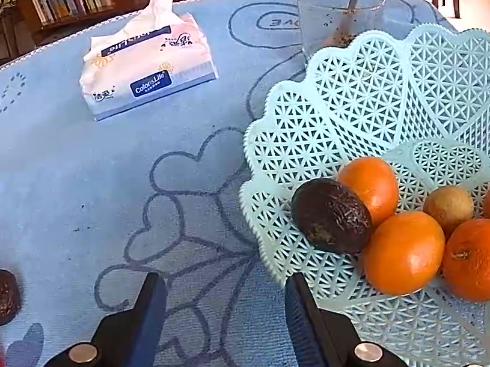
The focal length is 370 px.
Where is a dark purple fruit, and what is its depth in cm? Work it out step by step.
Pixel: (331, 216)
Endpoints: (303, 183), (360, 251)
Span in the image = sqrt((360 - 303)^2 + (251 - 183)^2) = 89 px
Actual span ≈ 4.1 cm
Depth = focal length * actual span / span in the image = 370 * 4.1 / 89 = 17.0 cm
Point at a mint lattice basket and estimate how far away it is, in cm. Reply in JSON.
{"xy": [454, 110], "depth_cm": 21.1}
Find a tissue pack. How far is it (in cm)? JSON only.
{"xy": [134, 67], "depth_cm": 31.8}
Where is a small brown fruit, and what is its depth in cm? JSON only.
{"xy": [448, 205], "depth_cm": 15.8}
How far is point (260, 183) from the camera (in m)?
0.186
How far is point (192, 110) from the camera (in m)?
0.311
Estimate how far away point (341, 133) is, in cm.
22.8
